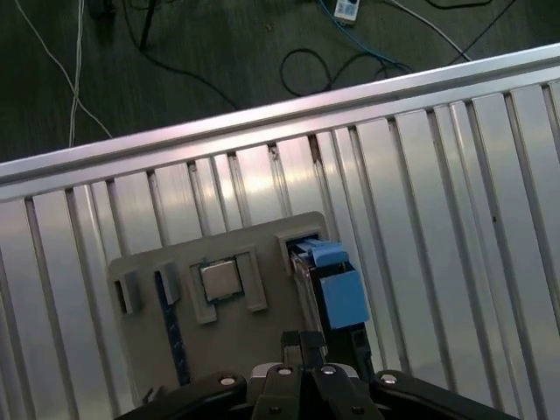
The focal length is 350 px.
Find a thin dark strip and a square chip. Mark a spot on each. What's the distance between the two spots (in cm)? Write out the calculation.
Thin dark strip: at (175, 338), depth ≈ 30.6 cm
Square chip: at (219, 279), depth ≈ 31.4 cm
Difference in the image plane ≈ 6.3 cm
Depth difference = 31.4 - 30.6 = 0.8 cm
Distance = √(difference in the image plane² + depth difference²) = √(6.3² + 0.8²) = 6.4 cm
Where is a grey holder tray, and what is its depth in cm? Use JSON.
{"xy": [240, 346], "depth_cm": 32.1}
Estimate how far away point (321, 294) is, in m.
0.177
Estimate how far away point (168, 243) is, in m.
0.335
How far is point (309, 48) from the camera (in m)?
1.188
